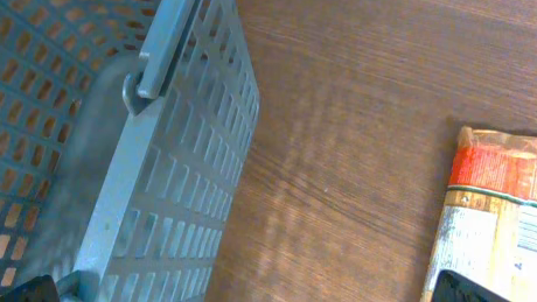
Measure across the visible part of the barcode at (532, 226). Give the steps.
Actual size: about 3.7 cm
Edge pixels: (528, 249), (536, 208)
Size in pixels = sqrt((536 - 528)^2 + (249 - 208)^2) = 42 px
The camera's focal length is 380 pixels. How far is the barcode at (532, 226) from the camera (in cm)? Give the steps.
Distance = focal length * actual size / size in pixels = 380 * 3.7 / 42 = 33.5 cm
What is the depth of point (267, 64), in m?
0.480
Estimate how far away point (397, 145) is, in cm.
41.0
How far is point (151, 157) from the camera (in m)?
0.173
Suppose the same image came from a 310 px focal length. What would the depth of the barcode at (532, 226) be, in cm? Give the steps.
Distance = focal length * actual size / size in pixels = 310 * 3.7 / 42 = 27.3 cm
